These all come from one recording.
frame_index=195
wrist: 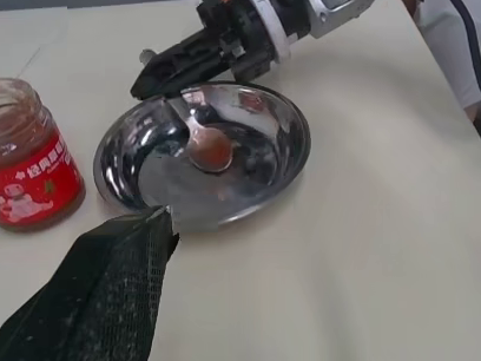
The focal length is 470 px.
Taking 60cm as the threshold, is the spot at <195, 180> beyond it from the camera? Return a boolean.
false
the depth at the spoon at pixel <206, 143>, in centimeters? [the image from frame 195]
I'd estimate 32.5cm.
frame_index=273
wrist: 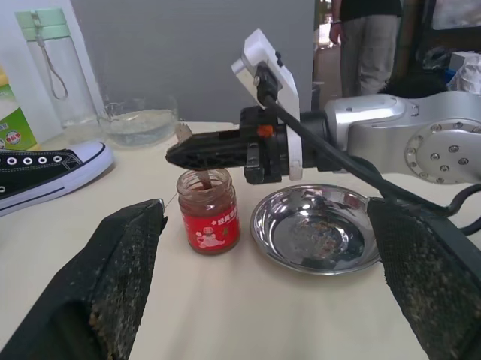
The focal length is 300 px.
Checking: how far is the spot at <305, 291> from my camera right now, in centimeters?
Estimated at 26.0cm.
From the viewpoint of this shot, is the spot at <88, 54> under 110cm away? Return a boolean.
true
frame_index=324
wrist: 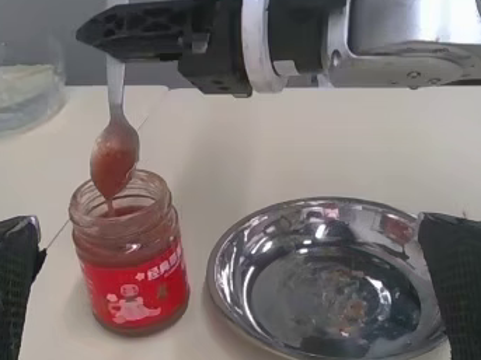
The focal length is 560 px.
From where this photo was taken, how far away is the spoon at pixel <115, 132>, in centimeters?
27.0cm, roughly.
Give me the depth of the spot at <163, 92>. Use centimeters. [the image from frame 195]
About 34.4cm.
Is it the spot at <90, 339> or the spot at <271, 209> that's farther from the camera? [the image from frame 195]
The more distant is the spot at <271, 209>.
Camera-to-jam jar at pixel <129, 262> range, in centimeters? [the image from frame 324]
27.3cm.
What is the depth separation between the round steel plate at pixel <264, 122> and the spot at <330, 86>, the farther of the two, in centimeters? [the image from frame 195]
5.2cm farther.
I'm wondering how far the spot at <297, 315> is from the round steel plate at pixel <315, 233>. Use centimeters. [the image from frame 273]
It's about 9.5cm.
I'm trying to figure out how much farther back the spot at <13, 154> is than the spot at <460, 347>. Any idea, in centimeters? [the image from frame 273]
It's 35.5cm deeper.
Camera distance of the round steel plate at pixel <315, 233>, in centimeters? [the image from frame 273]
It's about 31.1cm away.
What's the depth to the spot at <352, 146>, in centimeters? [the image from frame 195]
Roughly 32.3cm.
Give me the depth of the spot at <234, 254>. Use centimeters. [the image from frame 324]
Estimated at 32.7cm.
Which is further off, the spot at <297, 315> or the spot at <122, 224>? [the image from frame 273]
the spot at <297, 315>
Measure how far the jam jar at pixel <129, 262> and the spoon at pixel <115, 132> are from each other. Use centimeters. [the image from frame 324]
Best guess: 6.6cm.
